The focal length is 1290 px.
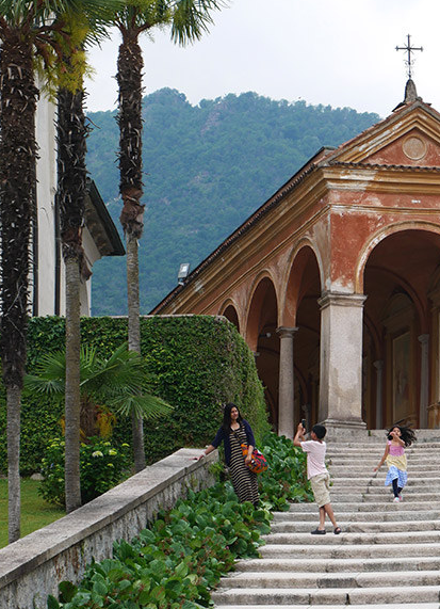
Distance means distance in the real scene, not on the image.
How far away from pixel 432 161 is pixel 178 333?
26.1ft

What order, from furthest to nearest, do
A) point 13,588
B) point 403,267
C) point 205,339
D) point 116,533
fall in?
point 403,267 → point 205,339 → point 116,533 → point 13,588

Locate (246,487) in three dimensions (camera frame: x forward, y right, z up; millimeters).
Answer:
(15176, 315, -2169)

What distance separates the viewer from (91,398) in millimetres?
17448

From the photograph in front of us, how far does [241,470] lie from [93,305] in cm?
4065

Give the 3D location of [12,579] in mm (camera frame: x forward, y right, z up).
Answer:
(9849, -1600, -2113)

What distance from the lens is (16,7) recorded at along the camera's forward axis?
1398 centimetres

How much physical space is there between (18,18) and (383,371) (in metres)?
21.9

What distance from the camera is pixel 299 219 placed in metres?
26.8

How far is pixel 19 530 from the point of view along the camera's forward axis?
13476 millimetres

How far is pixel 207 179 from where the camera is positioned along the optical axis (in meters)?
76.0

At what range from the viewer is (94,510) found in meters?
12.6

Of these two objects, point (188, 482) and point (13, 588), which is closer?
point (13, 588)

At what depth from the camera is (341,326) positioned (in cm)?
2446

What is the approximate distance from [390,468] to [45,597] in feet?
23.1

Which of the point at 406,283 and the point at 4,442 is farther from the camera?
the point at 406,283

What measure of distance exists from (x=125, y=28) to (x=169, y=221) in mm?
51120

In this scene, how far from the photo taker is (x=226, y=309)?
113 feet

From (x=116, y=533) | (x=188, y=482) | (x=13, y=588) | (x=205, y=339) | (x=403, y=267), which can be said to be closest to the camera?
(x=13, y=588)

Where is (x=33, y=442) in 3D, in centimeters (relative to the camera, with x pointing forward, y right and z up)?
(1982, -287, -211)

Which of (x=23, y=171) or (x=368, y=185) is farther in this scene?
(x=368, y=185)

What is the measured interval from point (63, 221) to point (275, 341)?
79.8 ft

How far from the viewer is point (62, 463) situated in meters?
17.3
